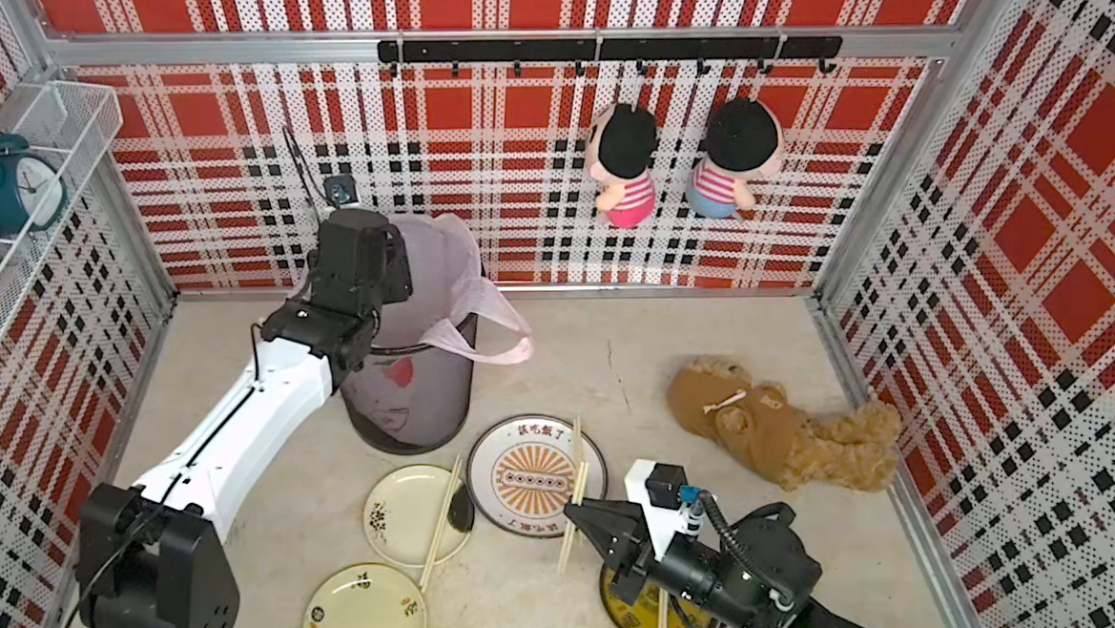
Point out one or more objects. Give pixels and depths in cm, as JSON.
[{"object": "brown teddy bear plush", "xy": [719, 399], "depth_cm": 96.6}, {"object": "pink striped hanging doll", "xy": [623, 136], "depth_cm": 96.7}, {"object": "teal alarm clock", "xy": [10, 188], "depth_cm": 72.2}, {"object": "blue striped hanging doll", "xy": [744, 139], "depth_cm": 93.4}]
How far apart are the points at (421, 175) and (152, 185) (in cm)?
42.5
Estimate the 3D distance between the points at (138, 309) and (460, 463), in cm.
64.6
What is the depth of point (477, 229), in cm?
120.9
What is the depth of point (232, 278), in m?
1.27
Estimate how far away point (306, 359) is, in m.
0.59
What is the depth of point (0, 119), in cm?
83.4
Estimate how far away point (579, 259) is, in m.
1.27
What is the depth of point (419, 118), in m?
1.03
